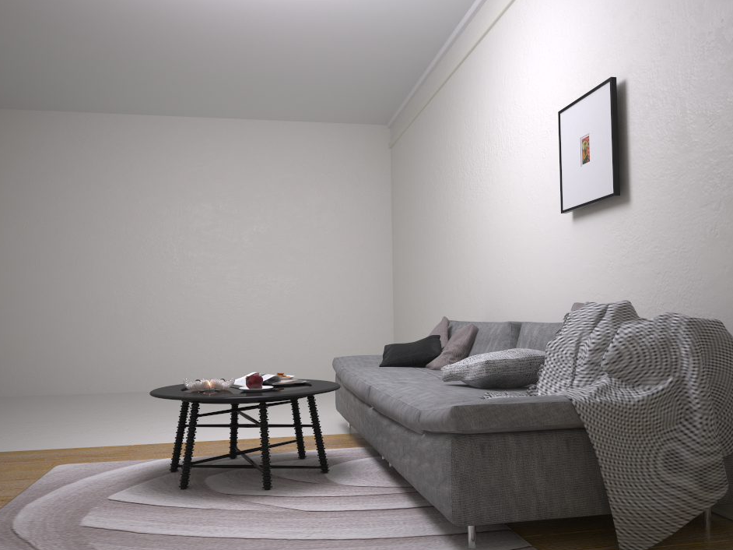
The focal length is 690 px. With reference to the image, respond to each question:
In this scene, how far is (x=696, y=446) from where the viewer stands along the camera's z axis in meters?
2.21

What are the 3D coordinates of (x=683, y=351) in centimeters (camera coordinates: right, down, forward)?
(110, 27, 234)

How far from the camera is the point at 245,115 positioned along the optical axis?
825cm

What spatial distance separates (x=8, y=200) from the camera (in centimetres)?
788

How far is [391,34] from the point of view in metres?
5.93

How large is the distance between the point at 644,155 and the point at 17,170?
710 cm

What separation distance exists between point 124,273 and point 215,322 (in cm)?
116

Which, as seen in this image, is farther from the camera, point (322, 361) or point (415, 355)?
point (322, 361)

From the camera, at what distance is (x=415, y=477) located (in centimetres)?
265

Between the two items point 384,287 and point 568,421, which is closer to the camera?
point 568,421

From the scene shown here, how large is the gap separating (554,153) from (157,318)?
5.48 meters

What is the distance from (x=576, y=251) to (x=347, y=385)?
1620 millimetres

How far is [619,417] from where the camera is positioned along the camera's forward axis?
7.40ft

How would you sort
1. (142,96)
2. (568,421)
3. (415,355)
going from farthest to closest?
(142,96) → (415,355) → (568,421)

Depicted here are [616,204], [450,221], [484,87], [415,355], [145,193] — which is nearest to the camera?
[616,204]

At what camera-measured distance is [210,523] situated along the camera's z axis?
103 inches

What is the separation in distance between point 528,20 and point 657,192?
1.91 m

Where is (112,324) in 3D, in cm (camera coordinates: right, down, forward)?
(-290, 57, 799)

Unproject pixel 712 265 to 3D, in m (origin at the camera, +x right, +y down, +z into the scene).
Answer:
(1.36, -0.04, 2.66)

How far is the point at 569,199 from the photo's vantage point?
372 cm

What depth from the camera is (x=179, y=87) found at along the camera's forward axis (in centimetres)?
725

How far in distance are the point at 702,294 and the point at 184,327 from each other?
21.1 ft
